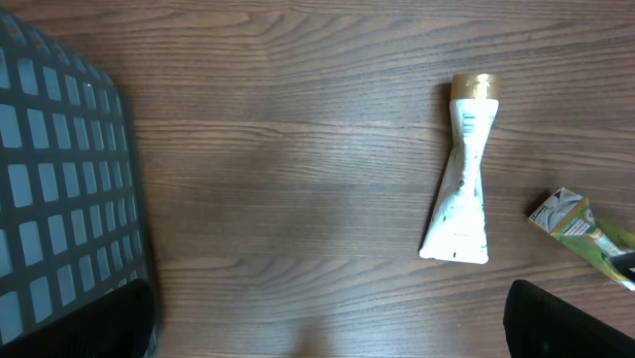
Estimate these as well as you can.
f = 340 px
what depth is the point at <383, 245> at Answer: 40.0 centimetres
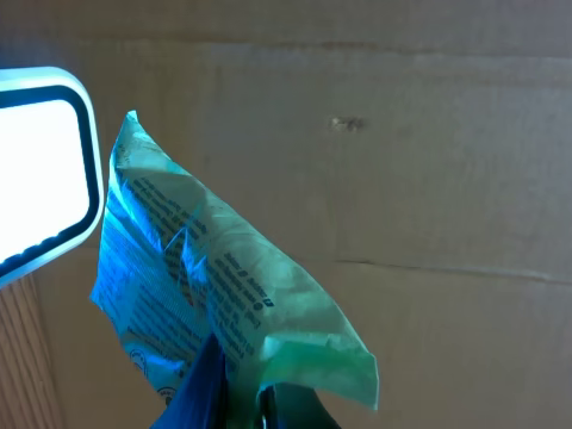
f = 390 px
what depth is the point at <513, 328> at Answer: 30.6 centimetres
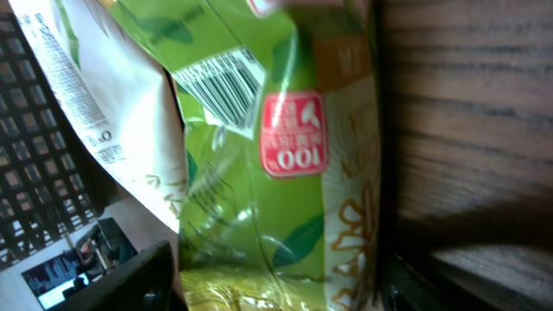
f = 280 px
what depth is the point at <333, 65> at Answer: 6.2 centimetres
